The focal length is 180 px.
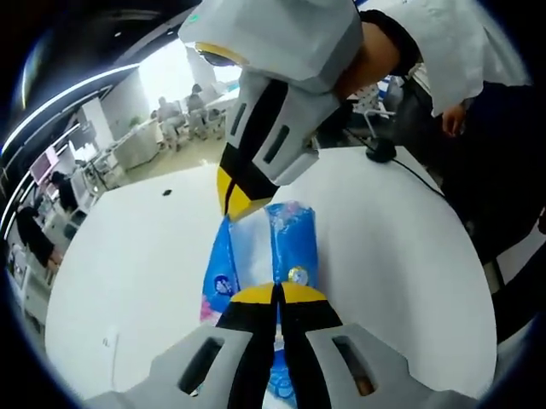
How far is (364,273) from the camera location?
0.594 ft

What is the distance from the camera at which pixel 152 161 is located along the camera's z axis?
285.2 cm

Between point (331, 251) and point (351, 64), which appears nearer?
point (351, 64)

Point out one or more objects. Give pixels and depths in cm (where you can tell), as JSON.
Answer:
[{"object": "blue tissue pack", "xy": [273, 247], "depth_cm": 13.1}, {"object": "white worktop", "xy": [128, 256]}]

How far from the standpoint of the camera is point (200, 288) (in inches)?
7.89

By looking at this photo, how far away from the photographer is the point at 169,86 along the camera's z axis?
10.296ft

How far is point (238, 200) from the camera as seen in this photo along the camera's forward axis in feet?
0.436

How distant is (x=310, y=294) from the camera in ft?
0.293

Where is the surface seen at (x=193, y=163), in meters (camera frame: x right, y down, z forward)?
(-1.218, -0.569, 2.294)

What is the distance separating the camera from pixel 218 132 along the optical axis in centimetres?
290.3

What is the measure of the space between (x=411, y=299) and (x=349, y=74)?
0.724 ft

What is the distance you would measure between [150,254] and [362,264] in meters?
0.336

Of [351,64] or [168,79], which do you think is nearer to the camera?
[351,64]

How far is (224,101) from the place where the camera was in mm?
1594

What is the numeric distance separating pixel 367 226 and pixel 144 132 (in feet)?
12.915

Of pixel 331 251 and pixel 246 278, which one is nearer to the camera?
pixel 246 278

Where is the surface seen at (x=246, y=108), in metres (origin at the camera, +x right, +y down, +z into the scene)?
(-0.023, -0.067, 0.113)

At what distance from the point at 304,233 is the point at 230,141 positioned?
0.092 m
